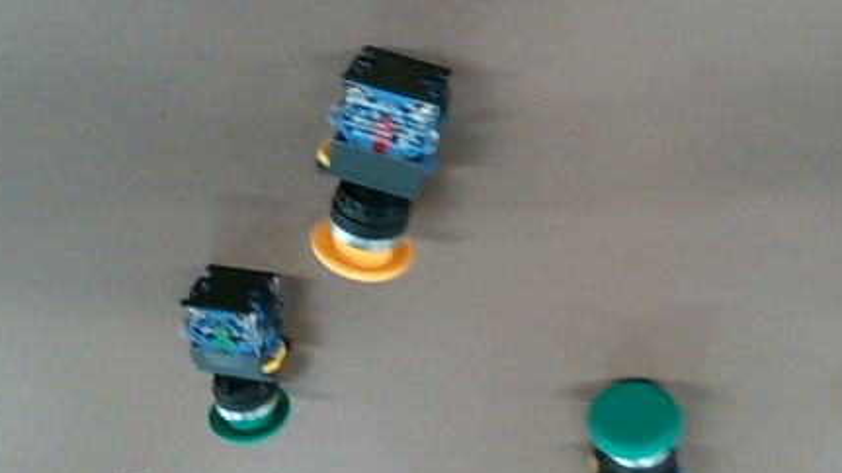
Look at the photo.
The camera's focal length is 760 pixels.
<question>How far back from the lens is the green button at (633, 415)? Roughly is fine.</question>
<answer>~31 centimetres</answer>
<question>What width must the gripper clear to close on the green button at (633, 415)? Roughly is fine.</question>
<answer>~4 centimetres</answer>
